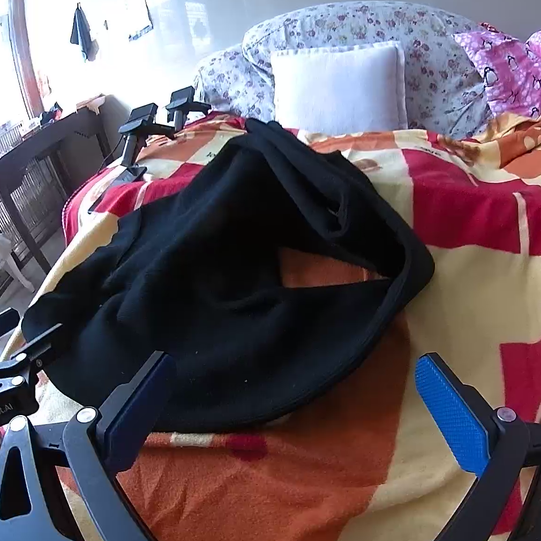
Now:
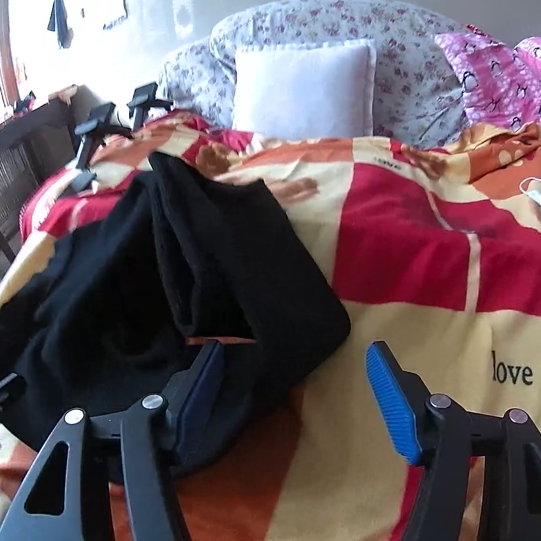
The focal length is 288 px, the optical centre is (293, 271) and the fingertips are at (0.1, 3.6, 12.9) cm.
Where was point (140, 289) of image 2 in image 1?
[236, 240]
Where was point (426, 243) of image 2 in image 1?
[483, 198]
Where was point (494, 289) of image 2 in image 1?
out of view
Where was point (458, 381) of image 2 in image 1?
[525, 309]
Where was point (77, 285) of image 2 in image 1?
[161, 244]
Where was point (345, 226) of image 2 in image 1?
[418, 185]
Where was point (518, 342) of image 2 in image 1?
out of view
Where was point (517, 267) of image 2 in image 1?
out of view
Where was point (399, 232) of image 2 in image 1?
[461, 189]
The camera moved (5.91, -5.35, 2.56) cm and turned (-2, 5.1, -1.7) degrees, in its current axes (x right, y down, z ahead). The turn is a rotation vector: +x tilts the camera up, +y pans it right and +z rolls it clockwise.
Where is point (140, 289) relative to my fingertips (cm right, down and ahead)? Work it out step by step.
Same point in image 1: (236, 240)
Lens distortion: too large to triangulate
Depth by eye ≈ 22.0 cm
Right of the camera ≈ -13.1 cm
Down from the camera ≈ 1.5 cm
Offset = (right, down, depth) − fingertips = (-13.1, 1.5, 22.0) − (0.1, 3.6, 12.9) = (-13.2, -2.1, 9.1) cm
Is that point where the fingertips would close? no
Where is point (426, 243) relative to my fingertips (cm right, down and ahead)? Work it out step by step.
Same point in image 1: (483, 198)
Lens distortion: too large to triangulate
Depth by eye ≈ 22.9 cm
Right of the camera ≈ 11.5 cm
Down from the camera ≈ -2.4 cm
Offset = (right, down, depth) − fingertips = (11.5, -2.4, 22.9) − (0.1, 3.6, 12.9) = (11.4, -6.0, 10.0) cm
Is that point where the fingertips would close? no
